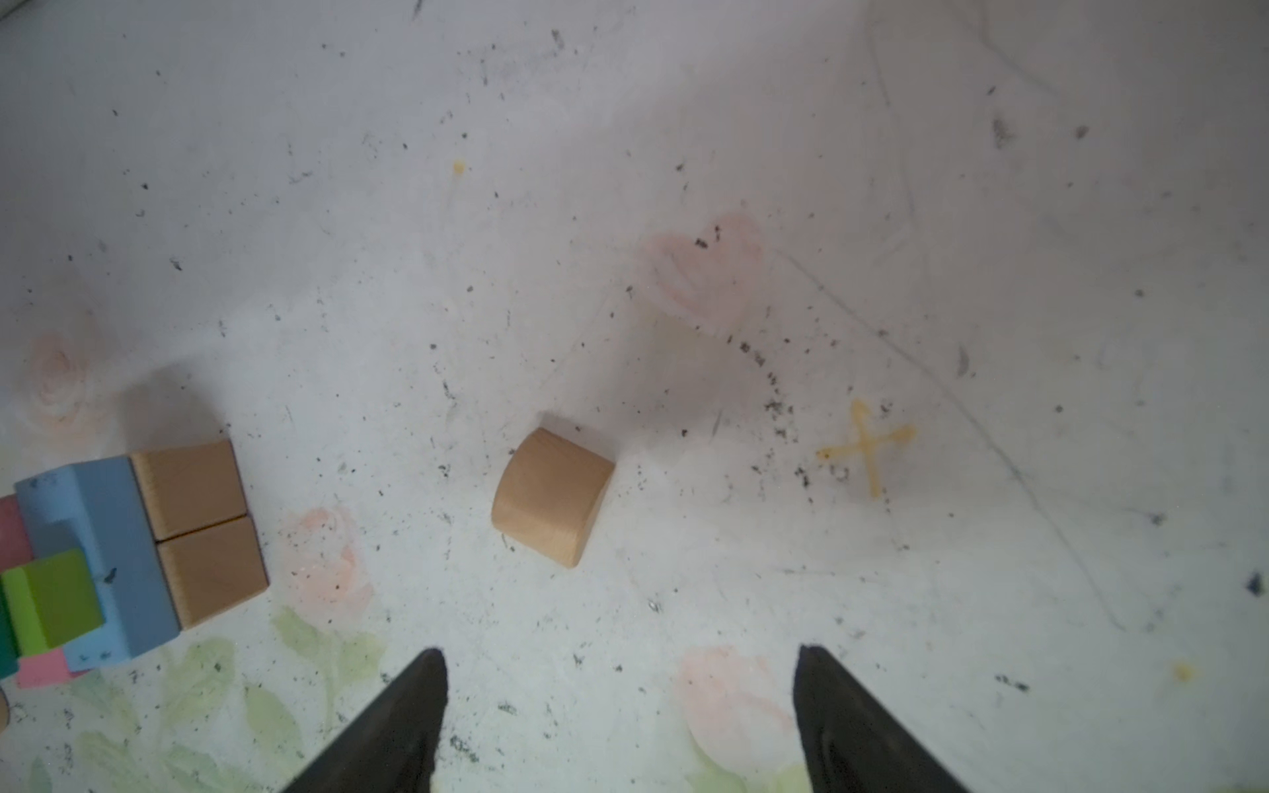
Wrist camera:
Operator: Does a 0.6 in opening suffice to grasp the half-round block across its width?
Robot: no
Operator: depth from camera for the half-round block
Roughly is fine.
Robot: approx. 5 in
